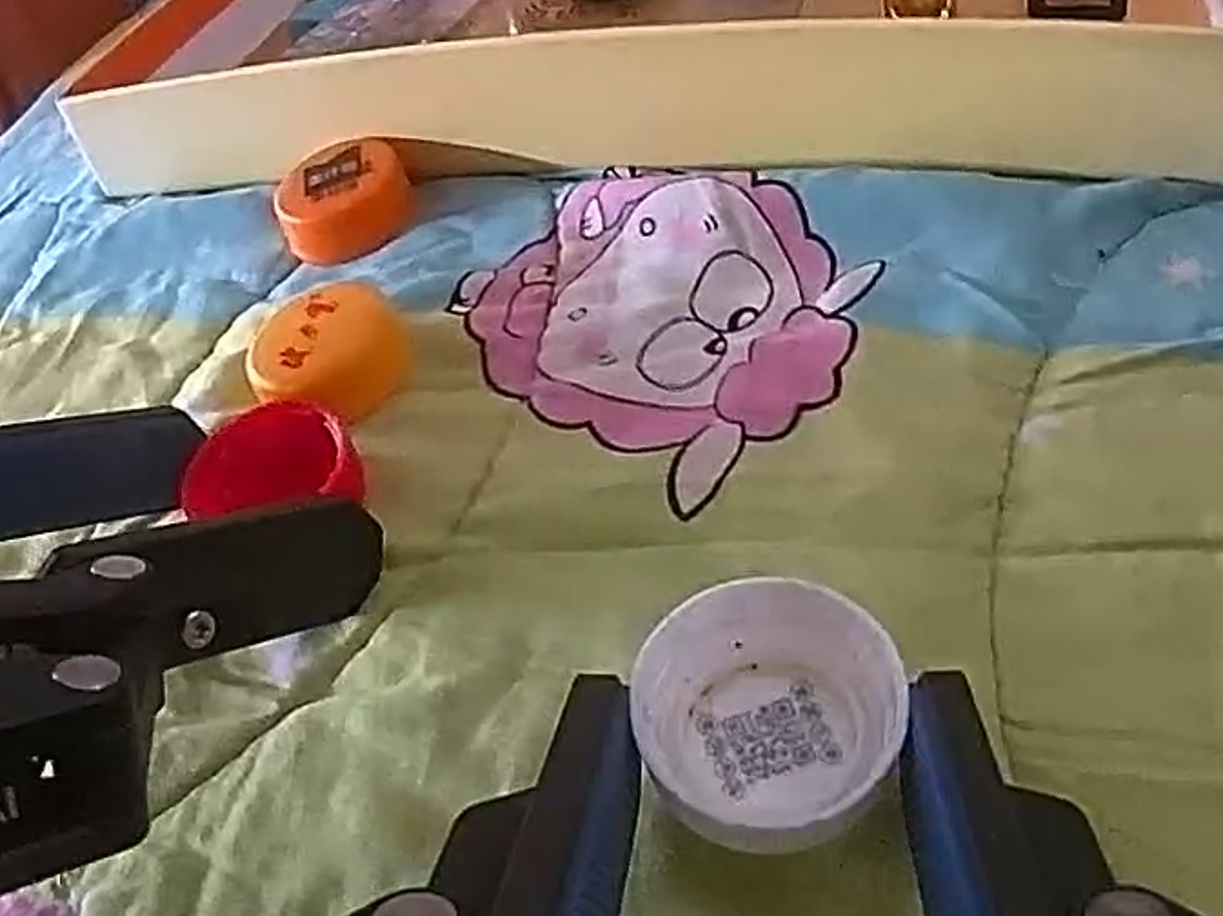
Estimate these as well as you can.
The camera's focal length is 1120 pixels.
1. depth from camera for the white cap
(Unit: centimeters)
11.7
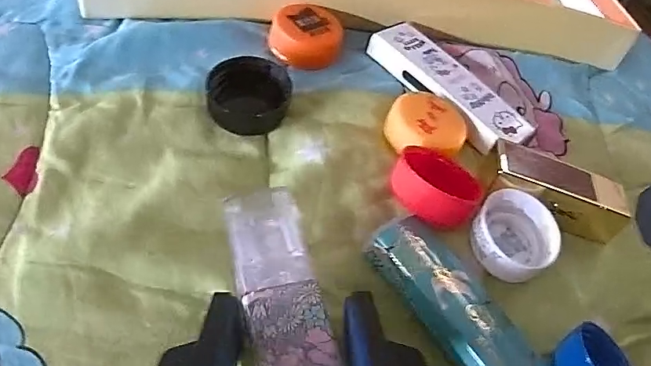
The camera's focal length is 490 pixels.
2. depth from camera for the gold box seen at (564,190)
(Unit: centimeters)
15.3
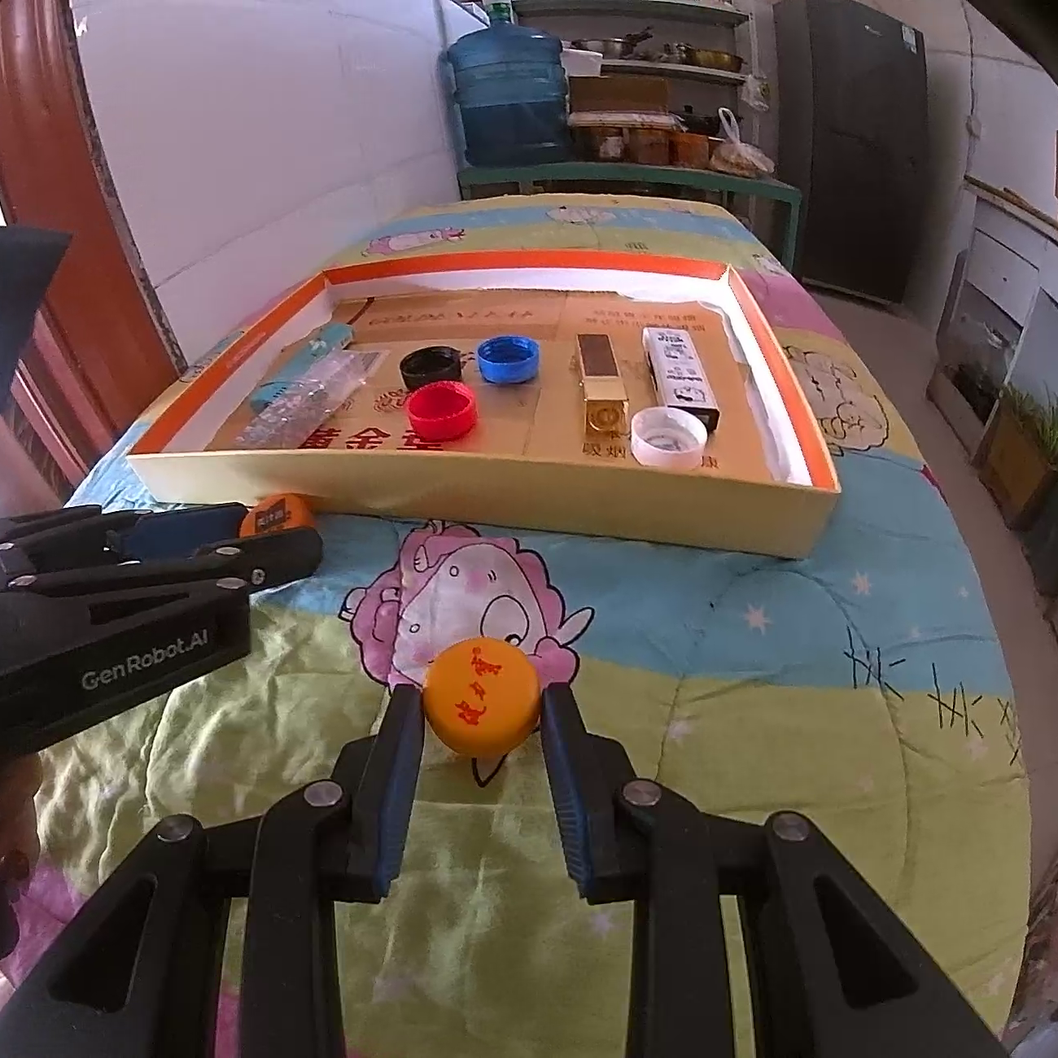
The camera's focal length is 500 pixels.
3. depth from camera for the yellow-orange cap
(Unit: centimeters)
11.8
